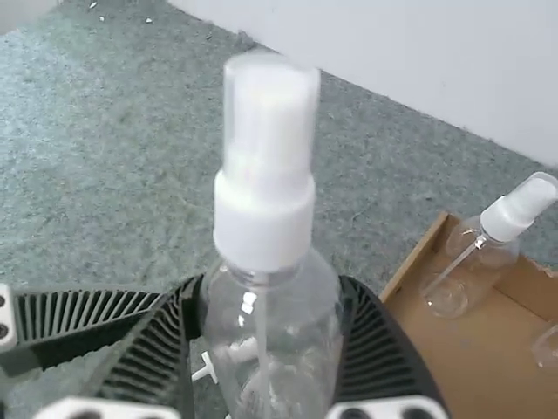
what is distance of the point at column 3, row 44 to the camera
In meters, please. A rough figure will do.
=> 0.50 m.
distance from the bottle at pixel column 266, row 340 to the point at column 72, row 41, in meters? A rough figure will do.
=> 0.53 m.
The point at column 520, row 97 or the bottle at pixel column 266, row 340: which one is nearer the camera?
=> The bottle at pixel column 266, row 340.
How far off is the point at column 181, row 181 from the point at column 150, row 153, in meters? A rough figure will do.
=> 0.05 m.
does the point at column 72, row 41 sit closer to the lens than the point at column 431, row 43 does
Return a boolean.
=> False
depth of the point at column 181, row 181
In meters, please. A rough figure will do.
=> 0.37 m.
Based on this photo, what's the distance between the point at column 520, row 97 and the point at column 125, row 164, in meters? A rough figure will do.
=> 0.40 m.
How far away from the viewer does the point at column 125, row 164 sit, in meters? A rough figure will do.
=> 0.38 m.
